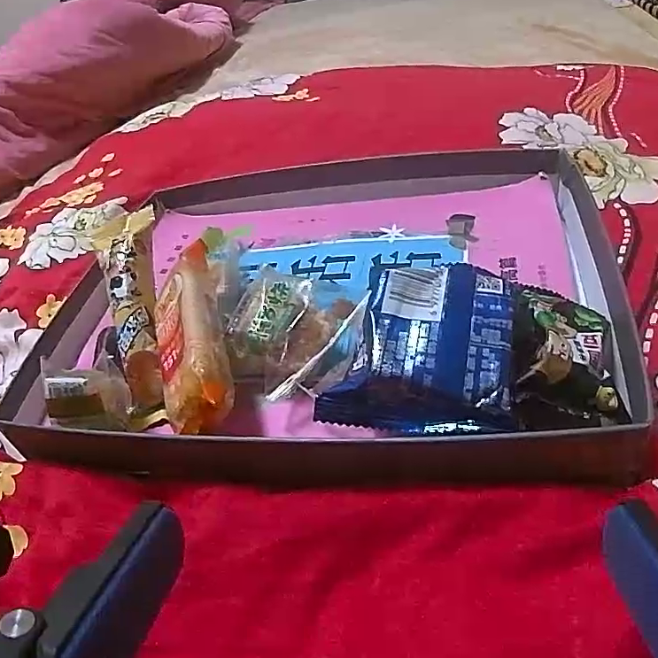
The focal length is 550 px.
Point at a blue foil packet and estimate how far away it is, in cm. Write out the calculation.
Position in the image: (429, 367)
Edges: (413, 269), (415, 433)
Size in the image = √((415 - 413)² + (433 - 269)²) = 164 px
Real size ≈ 5.9 cm
Distance = focal length · real size / size in the image = 550 · 5.9 / 164 = 19.8 cm
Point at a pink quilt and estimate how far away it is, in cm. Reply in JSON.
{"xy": [90, 63], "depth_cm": 64.0}
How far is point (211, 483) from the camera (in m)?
0.209
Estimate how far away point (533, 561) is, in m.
0.169
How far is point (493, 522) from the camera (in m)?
0.182
